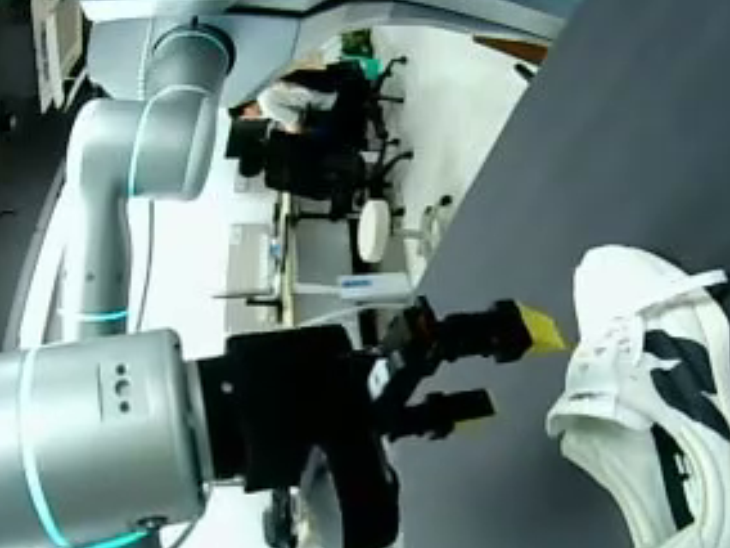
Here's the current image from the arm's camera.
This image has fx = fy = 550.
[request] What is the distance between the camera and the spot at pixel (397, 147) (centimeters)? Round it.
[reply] 399 cm
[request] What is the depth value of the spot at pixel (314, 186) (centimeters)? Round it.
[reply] 353 cm
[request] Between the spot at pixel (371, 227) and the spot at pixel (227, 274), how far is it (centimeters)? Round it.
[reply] 168 cm
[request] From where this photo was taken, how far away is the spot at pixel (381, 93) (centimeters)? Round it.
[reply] 456 cm
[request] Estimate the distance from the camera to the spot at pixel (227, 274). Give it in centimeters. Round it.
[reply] 410 cm
